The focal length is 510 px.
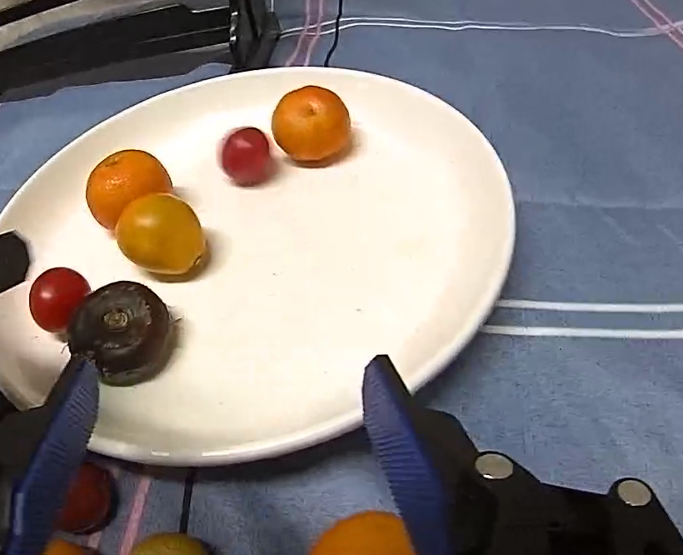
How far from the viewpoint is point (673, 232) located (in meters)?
0.22

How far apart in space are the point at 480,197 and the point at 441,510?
16.6 cm

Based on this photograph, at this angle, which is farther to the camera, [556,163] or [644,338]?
[556,163]

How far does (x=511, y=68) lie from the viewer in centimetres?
34.7

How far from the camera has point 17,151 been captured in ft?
1.15

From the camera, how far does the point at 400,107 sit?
0.898ft

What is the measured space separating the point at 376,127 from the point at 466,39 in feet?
0.57

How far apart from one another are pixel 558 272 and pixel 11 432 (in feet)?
0.70

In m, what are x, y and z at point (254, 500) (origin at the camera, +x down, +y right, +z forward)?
(0.076, -0.026, 0.161)

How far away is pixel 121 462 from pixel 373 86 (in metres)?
0.23

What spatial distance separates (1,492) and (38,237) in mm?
221

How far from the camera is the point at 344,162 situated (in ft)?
0.91

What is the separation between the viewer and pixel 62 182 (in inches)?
10.46

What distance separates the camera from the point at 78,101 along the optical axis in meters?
0.40

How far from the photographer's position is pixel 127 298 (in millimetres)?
192

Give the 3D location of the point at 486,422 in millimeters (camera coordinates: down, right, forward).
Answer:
(52, 54, 176)

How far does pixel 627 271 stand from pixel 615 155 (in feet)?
0.30

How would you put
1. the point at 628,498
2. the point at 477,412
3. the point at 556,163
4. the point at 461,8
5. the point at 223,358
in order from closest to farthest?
1. the point at 628,498
2. the point at 477,412
3. the point at 223,358
4. the point at 556,163
5. the point at 461,8

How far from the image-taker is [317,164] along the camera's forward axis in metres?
0.28

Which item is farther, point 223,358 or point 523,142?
point 523,142

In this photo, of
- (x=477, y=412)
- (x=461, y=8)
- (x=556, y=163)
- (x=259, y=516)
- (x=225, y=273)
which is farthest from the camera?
(x=461, y=8)

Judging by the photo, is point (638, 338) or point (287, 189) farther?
point (287, 189)

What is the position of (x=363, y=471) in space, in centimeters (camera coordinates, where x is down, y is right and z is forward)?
(6.6, 1.0, 16.8)
